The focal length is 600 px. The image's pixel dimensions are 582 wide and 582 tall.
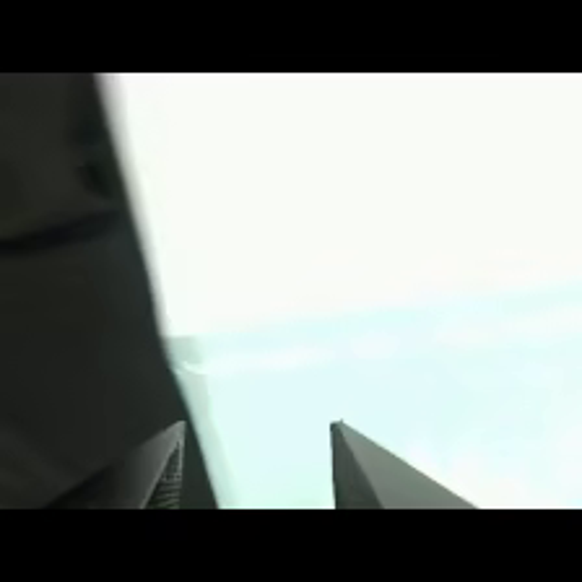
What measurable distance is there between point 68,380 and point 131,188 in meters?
0.122

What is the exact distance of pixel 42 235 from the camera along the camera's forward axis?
29.3cm

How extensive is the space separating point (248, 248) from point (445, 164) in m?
0.089

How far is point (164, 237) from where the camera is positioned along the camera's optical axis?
0.276 meters

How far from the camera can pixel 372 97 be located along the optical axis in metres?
0.226

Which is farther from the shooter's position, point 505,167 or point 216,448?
point 216,448

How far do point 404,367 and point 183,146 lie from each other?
0.455ft

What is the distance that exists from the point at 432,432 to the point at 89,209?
0.194 m

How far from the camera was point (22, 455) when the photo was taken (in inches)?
14.50

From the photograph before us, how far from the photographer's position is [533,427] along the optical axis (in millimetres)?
269

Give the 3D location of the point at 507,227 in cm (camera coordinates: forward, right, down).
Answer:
(23.4, 10.0, -3.8)

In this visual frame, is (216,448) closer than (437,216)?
No

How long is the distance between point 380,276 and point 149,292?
11.1 centimetres

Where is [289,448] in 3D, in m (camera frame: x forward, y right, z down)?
(0.311, 0.019, 0.065)

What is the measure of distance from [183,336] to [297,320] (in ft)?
0.197

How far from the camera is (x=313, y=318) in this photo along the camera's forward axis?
0.900ft

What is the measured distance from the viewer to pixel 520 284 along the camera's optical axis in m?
0.242

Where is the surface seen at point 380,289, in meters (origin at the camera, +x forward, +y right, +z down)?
(0.259, 0.056, -0.015)

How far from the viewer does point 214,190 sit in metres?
0.259

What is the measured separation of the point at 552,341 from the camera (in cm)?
24.9
